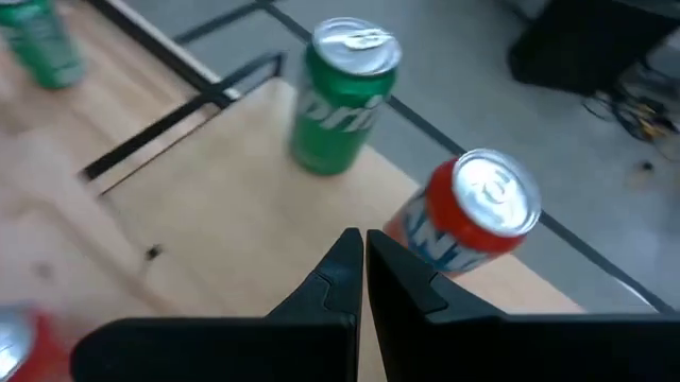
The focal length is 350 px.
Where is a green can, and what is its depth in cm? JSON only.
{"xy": [353, 52], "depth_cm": 22.0}
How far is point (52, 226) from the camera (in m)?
0.379
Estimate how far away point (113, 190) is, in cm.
26.8
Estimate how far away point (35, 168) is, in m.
0.404
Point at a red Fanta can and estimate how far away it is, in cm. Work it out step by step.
Location: (465, 221)
Opposite edges: (430, 178), (511, 251)
Span in the image = √((511 - 430)² + (251 - 178)²) = 109 px
Real span ≈ 5.9 cm
Distance from the camera = focal length × real span / span in the image = 350 × 5.9 / 109 = 18.9 cm
